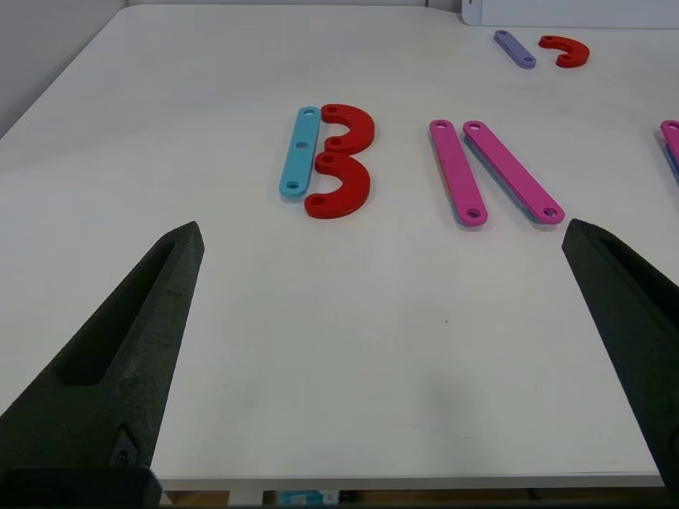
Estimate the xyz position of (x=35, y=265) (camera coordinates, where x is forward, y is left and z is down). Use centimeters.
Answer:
(30.0, 19.3, 0.7)

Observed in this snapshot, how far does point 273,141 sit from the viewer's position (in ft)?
1.259

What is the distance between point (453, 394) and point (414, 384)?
0.065 ft

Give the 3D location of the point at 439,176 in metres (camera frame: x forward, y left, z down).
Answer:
(0.348, -0.075, -0.058)

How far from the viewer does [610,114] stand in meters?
0.396

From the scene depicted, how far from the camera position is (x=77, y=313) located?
0.274 meters

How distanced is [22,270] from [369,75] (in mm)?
332

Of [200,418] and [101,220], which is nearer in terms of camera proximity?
[200,418]

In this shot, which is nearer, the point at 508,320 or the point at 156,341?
the point at 156,341

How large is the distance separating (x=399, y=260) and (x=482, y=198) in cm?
8.6

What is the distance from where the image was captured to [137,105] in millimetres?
433

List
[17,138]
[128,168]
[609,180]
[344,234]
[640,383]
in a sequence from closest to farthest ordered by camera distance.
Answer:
[640,383] < [344,234] < [609,180] < [128,168] < [17,138]

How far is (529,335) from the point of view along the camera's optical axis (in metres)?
0.255

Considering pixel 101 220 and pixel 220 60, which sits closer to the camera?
pixel 101 220

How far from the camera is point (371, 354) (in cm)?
25.0

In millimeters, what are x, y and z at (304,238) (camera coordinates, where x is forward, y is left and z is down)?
(309, 23, -10)

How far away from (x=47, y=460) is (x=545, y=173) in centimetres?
35.4

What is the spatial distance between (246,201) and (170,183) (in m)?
0.064

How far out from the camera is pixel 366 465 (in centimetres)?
21.2

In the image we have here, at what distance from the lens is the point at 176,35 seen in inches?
21.20

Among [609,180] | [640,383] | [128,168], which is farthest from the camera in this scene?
[128,168]

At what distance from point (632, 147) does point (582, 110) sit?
0.059 meters

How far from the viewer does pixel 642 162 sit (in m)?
0.352
